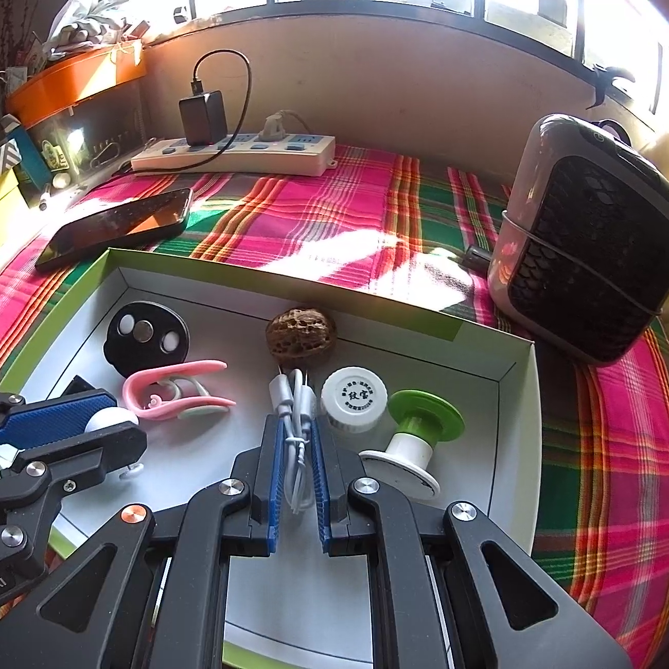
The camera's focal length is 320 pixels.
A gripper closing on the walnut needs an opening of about 0.031 m.
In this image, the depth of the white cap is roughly 0.123 m.
